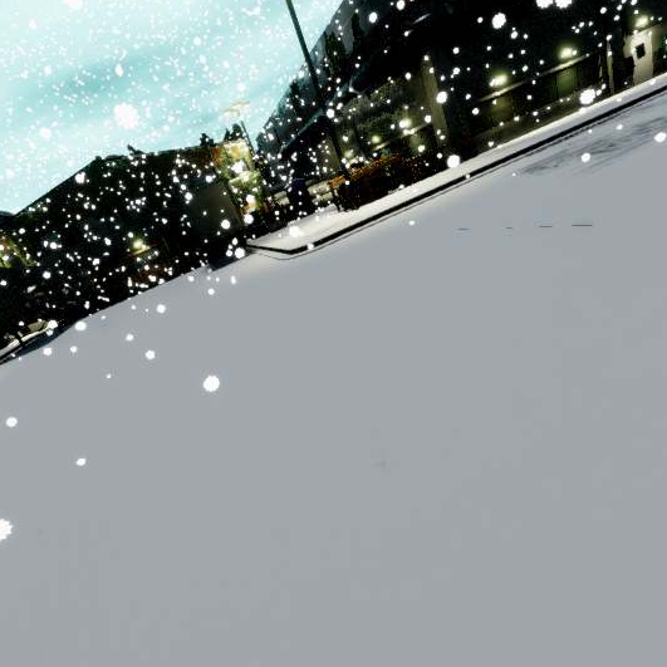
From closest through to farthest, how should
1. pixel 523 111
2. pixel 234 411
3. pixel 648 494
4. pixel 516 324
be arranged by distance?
pixel 648 494, pixel 516 324, pixel 234 411, pixel 523 111

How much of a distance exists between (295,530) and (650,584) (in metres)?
1.89

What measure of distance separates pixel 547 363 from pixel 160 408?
197 inches

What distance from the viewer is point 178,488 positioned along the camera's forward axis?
3689 mm

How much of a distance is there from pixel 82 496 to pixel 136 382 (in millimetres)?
3604

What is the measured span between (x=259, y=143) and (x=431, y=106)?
43.0 metres

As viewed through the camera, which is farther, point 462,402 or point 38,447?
point 38,447

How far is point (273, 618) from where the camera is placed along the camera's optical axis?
2177mm

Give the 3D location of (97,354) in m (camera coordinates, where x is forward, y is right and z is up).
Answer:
(11.85, -7.24, -0.67)

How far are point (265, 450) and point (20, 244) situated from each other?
37.6 meters

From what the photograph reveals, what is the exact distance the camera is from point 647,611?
66.3 inches

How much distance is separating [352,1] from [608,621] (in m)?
30.1

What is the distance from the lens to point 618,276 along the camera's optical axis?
176 inches

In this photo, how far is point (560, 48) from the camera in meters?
23.5

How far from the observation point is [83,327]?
6282 millimetres

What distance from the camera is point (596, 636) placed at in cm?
166

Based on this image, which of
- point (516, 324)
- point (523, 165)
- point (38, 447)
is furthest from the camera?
point (523, 165)

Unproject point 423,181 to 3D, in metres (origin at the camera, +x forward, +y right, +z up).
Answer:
(20.22, 4.34, 7.37)

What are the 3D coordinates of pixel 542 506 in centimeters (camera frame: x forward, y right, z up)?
(227, 115, -97)

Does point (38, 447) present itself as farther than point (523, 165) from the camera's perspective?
No

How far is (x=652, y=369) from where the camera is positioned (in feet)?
9.85

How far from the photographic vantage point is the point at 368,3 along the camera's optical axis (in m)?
23.8

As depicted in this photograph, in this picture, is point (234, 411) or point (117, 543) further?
point (234, 411)
